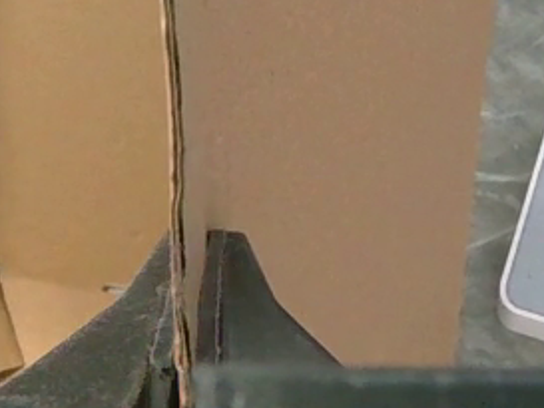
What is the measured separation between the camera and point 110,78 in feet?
1.185

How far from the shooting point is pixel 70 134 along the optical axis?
15.04 inches

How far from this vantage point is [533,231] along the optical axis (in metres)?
0.376

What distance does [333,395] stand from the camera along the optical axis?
0.034 m

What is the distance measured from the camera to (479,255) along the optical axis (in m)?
0.399

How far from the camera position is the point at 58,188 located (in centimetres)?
39.6

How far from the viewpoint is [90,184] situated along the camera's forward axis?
38.6 cm
